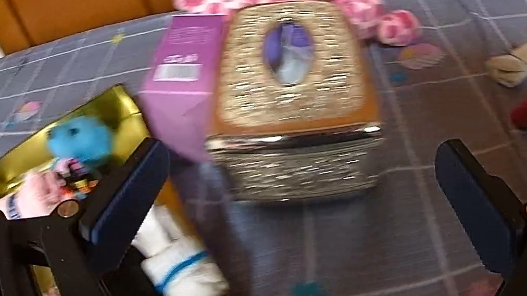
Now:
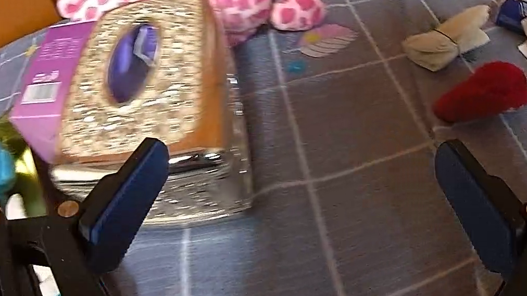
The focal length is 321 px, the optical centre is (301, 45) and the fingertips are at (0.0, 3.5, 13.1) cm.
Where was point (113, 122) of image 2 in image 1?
[283, 99]
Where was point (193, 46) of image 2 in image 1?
[346, 43]
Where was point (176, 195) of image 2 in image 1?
[331, 165]
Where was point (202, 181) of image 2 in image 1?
[359, 151]
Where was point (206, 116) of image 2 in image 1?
[368, 98]
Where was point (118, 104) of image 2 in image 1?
[283, 84]
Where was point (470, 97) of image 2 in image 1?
out of view
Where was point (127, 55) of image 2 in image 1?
[275, 47]
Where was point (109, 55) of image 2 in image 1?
[261, 44]
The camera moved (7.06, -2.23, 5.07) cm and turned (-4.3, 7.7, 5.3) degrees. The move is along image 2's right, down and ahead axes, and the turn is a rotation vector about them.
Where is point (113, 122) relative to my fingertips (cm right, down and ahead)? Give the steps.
Match in image 1: (283, 99)
Lens distortion: too large to triangulate
Estimated depth ≈ 15.7 cm
Right of the camera ≈ -10.8 cm
Down from the camera ≈ 4.4 cm
Offset = (right, down, depth) − fingertips = (-10.8, 4.4, 15.7) − (0.0, 3.5, 13.1) = (-10.8, 0.9, 2.6) cm
Would the fingertips close on that exact spot? no
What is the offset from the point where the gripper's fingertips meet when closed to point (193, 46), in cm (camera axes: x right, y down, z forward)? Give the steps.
Match in image 1: (346, 43)
Lens distortion: small
With the camera's turn undone = (346, 43) rotated by (4.3, -7.7, -5.3) degrees = (301, 17)
Disparity in x = 301 − 193 = 108 px
Pixels from centre = 301 − 301 = 0 px
Depth = (focal length × move right − pixels from centre × move ahead) ÷ disparity = (321 × 7.06 − 0 × 5.07) ÷ 108 = (2266.26 − 0) ÷ 108 = 2266.26 ÷ 108 = 21.0 cm
Right of the camera ≈ -7.3 cm
Down from the camera ≈ 0.1 cm
Offset = (right, down, depth) − fingertips = (-7.3, 0.1, 21.0) − (0.0, 3.5, 13.1) = (-7.3, -3.4, 7.9) cm
Would the fingertips close on that exact spot? no
